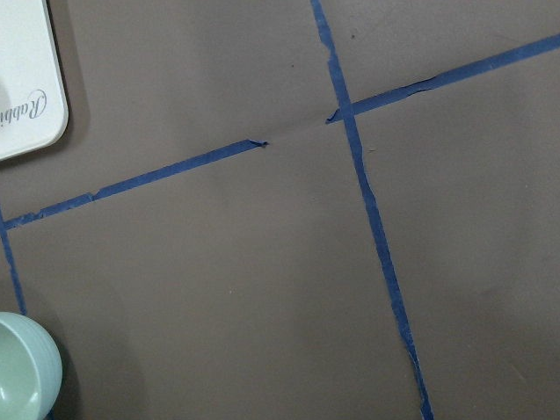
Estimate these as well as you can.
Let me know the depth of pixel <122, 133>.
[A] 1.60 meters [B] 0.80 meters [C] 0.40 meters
C
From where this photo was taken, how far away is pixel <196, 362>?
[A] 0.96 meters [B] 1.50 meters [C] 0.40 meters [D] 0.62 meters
C
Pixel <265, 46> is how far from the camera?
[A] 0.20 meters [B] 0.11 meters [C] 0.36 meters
C
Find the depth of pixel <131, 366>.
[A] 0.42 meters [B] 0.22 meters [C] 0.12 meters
A
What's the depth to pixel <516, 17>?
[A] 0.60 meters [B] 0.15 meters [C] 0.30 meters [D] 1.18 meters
C
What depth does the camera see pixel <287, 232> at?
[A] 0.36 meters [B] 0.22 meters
A
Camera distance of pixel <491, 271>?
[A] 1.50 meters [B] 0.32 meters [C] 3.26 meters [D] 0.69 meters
B
